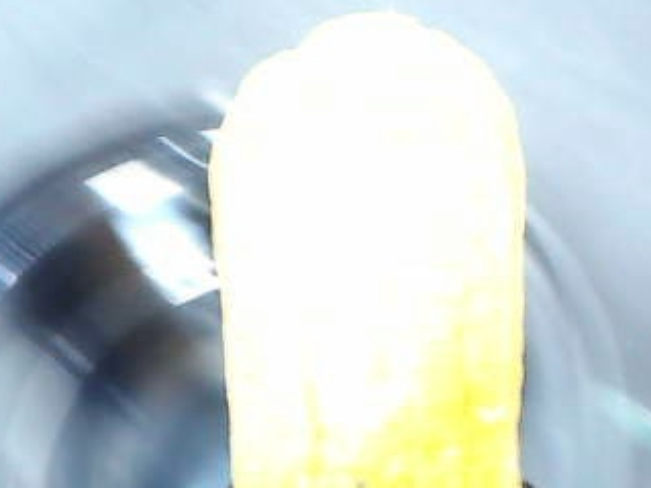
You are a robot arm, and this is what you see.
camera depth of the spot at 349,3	0.535 m
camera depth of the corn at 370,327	0.100 m
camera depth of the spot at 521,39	0.516 m
